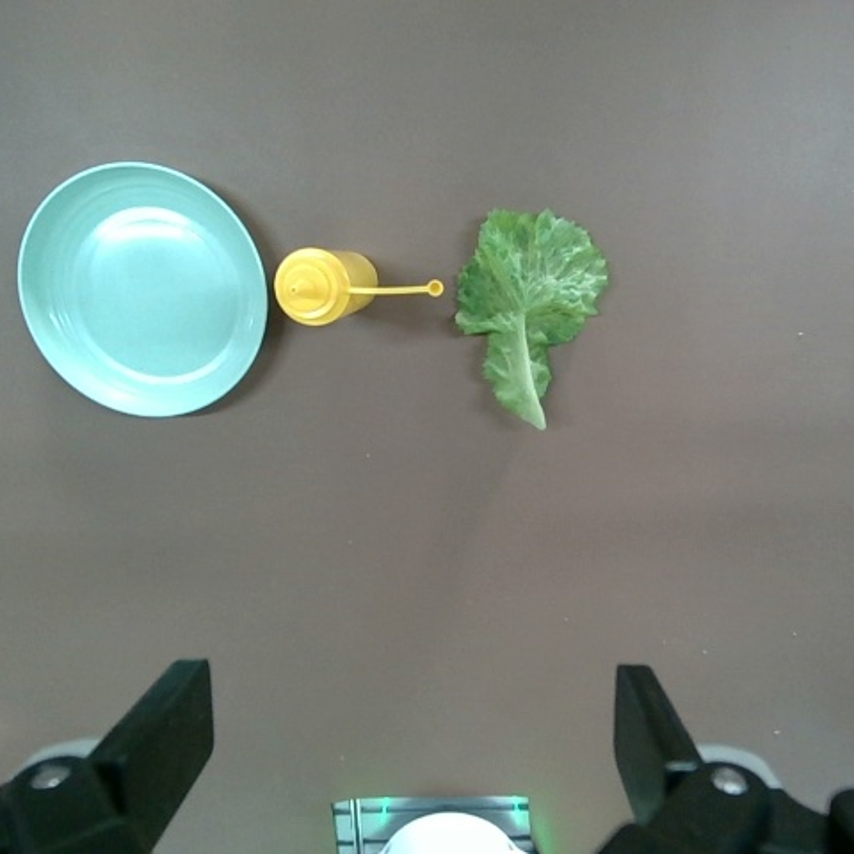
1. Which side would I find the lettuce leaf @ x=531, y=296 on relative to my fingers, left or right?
Should be right.
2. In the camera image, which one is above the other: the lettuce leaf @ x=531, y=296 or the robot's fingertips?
In the camera image, the lettuce leaf @ x=531, y=296 is above the robot's fingertips.
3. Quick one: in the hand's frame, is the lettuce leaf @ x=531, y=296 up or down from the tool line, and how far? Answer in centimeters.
Move the gripper 12.1 cm up.
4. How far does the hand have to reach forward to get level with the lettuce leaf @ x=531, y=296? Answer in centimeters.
Around 39.9 cm forward.
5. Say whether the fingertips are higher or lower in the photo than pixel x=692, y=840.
The fingertips are higher in the photo.
